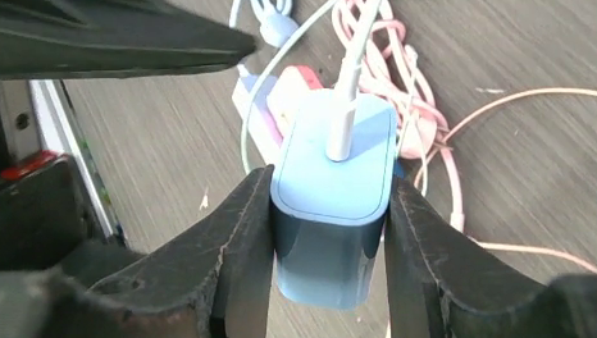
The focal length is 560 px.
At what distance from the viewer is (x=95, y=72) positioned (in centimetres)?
13.5

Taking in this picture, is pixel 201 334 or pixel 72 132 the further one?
pixel 72 132

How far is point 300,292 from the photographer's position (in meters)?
0.15

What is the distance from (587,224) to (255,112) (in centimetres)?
29.7

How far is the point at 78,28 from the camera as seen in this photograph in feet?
0.45

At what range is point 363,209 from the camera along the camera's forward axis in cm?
12.2

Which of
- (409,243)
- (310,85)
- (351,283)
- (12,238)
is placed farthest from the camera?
(310,85)

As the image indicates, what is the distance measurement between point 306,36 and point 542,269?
0.31 meters

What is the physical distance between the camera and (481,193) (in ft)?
1.41

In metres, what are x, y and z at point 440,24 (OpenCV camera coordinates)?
(0.127, -0.128, 0.478)

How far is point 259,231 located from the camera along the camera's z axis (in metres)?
0.11

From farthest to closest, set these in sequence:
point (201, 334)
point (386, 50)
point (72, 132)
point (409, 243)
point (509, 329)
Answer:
point (72, 132) → point (386, 50) → point (409, 243) → point (201, 334) → point (509, 329)

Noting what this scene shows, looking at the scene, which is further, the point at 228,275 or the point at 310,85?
the point at 310,85

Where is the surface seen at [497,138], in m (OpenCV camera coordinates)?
(0.160, -0.024, 0.432)

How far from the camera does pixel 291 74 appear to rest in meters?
0.46

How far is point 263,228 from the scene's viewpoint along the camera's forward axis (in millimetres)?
114

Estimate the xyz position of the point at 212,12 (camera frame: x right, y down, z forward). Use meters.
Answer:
(-0.097, -0.177, 0.622)

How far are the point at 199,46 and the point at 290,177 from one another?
0.134 ft

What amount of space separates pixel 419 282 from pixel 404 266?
1.6 centimetres

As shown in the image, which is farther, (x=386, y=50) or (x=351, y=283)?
(x=386, y=50)

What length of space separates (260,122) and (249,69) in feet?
0.28

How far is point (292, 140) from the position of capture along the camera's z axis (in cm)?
13.2
